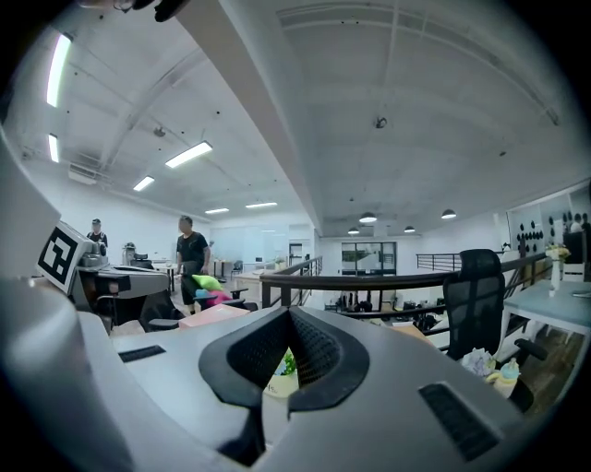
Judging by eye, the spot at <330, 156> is 3.13 m from the camera.
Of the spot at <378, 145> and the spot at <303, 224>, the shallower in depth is the spot at <378, 145>.
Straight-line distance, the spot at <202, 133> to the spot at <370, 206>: 6.38 m.
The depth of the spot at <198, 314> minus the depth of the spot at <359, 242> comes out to -6.14 m.
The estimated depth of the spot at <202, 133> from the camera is 2.33 m.
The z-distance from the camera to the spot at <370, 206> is 5.60 m.
